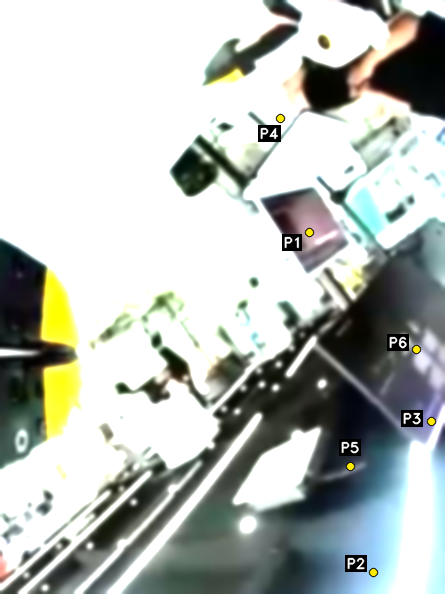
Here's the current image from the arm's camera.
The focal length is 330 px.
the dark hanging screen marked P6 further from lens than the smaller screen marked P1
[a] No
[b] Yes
[a]

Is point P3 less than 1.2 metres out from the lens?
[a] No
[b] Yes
[b]

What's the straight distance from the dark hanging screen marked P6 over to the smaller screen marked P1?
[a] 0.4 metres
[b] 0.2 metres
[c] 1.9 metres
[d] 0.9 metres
[a]

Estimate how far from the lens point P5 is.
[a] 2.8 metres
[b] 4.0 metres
[a]

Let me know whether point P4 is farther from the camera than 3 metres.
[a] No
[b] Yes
[a]

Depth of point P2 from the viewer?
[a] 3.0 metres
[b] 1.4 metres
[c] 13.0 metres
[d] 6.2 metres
[b]

